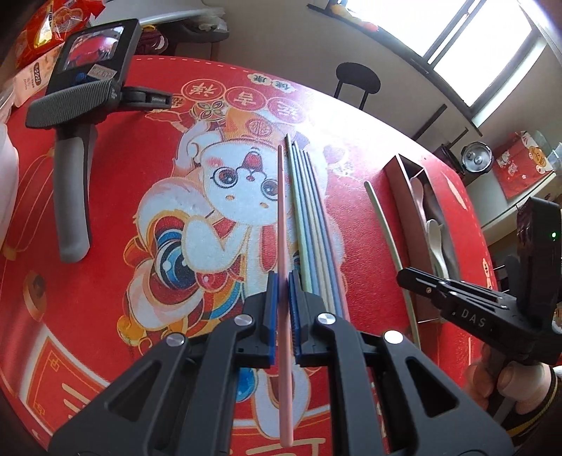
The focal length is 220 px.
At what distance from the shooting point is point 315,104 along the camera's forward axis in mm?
383

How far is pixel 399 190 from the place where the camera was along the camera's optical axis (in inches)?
12.20

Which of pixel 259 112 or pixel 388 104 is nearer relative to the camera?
pixel 259 112

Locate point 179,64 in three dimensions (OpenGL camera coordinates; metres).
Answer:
(-0.208, 0.329, -0.314)

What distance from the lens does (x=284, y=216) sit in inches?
6.37

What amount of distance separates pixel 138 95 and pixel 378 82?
39.71 inches

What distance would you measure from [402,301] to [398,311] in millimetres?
15

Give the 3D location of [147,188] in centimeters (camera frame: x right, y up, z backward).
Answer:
(-13.5, 3.7, -18.6)

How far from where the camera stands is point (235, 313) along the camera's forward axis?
166 millimetres

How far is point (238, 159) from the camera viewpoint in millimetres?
244

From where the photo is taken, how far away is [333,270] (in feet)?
0.699

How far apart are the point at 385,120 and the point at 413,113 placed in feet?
0.727

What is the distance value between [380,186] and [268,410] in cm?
34.0

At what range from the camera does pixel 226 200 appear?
8.38 inches

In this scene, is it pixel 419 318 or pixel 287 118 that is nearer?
pixel 419 318

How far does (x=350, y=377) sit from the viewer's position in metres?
0.050

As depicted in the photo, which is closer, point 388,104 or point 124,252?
point 124,252
